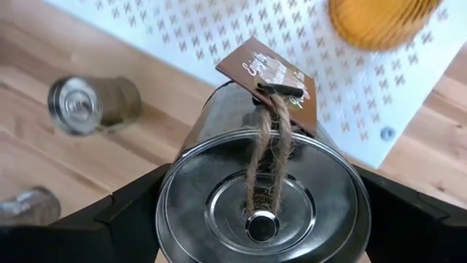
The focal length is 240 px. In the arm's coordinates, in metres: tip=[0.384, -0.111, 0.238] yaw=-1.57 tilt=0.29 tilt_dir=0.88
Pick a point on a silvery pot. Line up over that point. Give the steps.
Silvery pot: at (263, 201)
Spot straight below the gripper: (261, 173)
Offset right in the picture ≈ 0.004 m
Offset up in the picture ≈ 0.000 m
Picture right, in the arm's axes = (cos(yaw), sin(yaw)) = (cos(-1.57), sin(-1.57)) = (0.001, -1.000)
Picture up, in the arm's axes = (-sin(yaw), cos(yaw)) = (1.000, 0.001)
Move = offset right × picture right + offset up × picture up = 0.004 × (0.001, -1.000) + 0.000 × (1.000, 0.001) = (0.000, -0.004) m
Goal = tip + move = (0.384, -0.111) + (0.000, -0.004) = (0.384, -0.115) m
Distance to move = √(0.000² + (-0.004)²) = 0.004 m
Lined up to begin with (within 0.02 m)? 0.004 < 0.02, so yes
